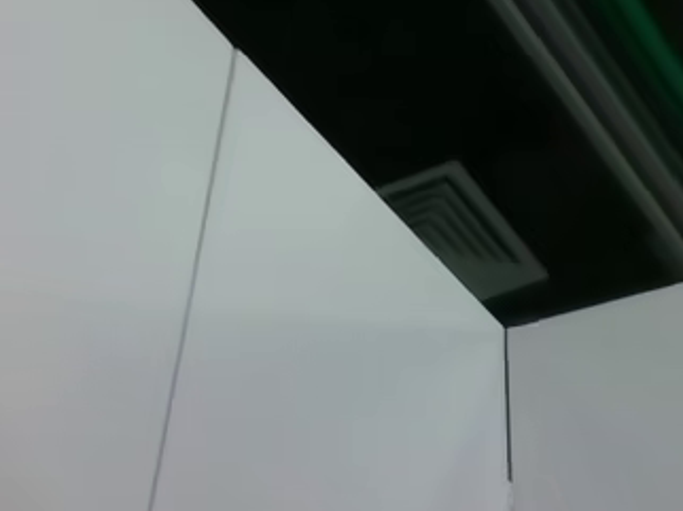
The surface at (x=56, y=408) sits 0.64 m from the camera.
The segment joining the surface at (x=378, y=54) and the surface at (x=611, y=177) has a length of 0.60 m.
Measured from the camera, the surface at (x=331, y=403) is 0.87 m away.
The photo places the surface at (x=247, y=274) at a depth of 0.83 m.
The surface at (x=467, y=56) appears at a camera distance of 2.86 m.
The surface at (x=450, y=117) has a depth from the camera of 3.01 m.
